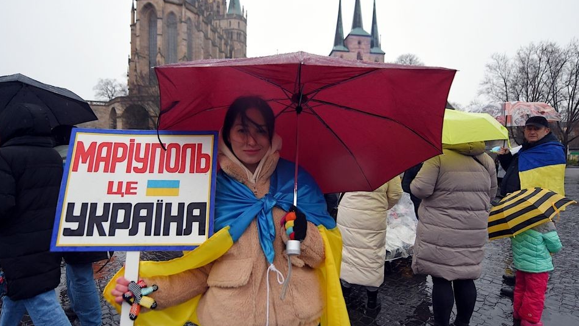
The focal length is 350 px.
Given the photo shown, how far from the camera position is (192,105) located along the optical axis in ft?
5.22

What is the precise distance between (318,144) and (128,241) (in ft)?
3.36

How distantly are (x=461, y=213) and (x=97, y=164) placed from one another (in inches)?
111

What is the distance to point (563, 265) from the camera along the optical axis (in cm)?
575

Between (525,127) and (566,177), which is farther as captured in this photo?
(566,177)

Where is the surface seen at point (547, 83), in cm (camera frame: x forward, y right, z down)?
(3459, 2472, -765)

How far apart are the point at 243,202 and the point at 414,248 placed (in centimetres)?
226

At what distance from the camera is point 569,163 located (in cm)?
4771

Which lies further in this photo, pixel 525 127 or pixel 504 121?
pixel 504 121

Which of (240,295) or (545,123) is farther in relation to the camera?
(545,123)

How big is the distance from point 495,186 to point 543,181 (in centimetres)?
45

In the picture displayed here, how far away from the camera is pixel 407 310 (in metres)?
4.02

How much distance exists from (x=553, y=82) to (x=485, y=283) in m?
37.5

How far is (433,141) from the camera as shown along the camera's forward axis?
1.70 m

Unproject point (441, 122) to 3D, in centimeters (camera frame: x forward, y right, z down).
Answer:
(162, 69, -18)

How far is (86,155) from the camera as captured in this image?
4.94ft

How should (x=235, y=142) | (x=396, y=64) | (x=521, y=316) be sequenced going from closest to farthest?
(x=396, y=64), (x=235, y=142), (x=521, y=316)

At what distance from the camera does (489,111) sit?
5.21 metres

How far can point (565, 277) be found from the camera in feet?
17.0

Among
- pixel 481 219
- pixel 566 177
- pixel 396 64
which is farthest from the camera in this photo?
pixel 566 177

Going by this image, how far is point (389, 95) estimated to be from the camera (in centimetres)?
154

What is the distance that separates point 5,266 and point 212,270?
1.96 meters

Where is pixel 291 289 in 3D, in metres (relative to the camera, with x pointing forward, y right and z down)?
(1.58, 0.01, 0.57)
